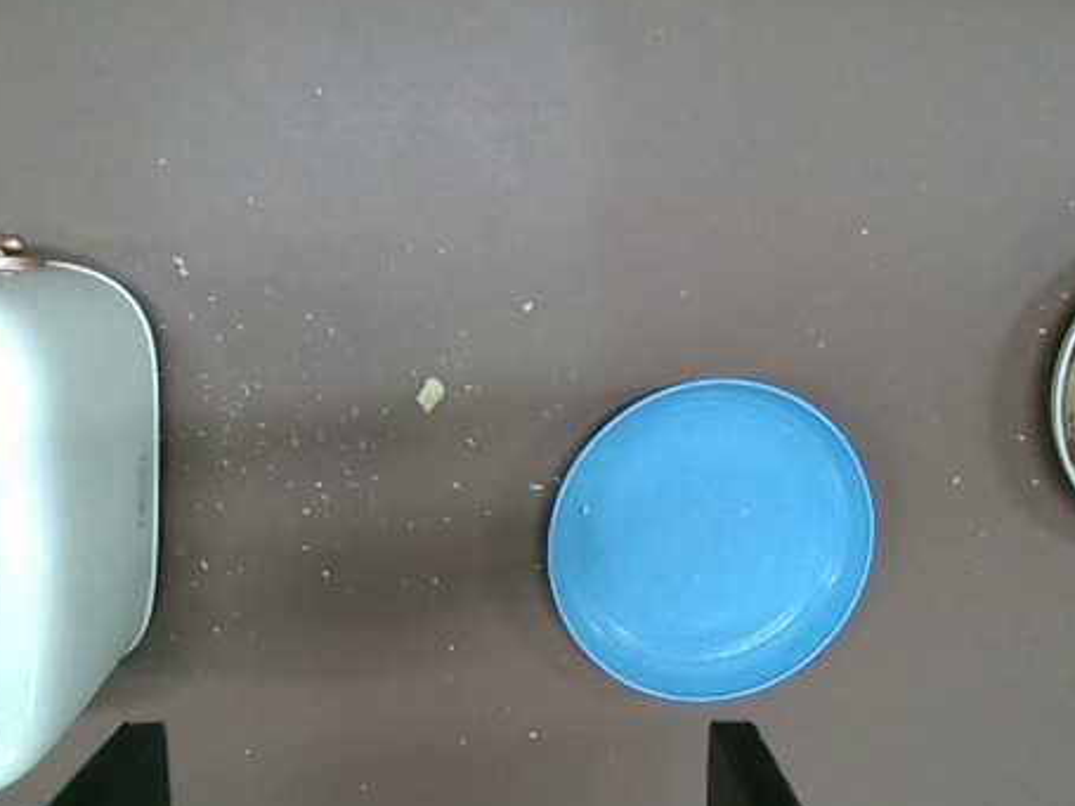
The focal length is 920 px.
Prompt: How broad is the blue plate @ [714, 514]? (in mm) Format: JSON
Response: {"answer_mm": 197}

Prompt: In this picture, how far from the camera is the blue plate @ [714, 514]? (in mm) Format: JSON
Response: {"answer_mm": 556}

